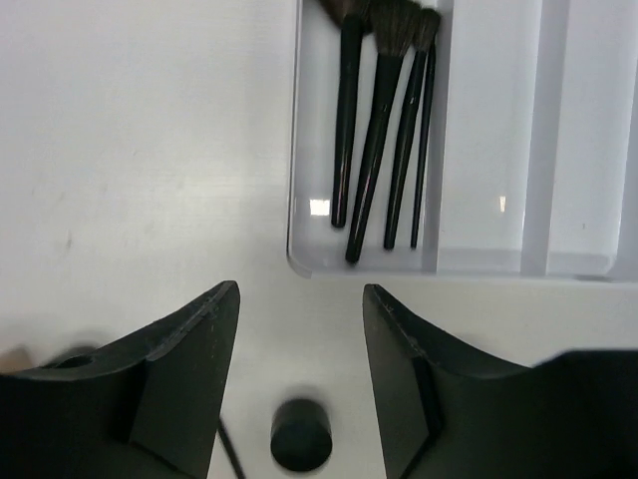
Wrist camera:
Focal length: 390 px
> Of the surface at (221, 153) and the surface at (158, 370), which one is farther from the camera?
The surface at (221, 153).
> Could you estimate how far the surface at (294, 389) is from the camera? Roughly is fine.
30 cm.
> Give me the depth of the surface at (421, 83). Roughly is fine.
27 cm.
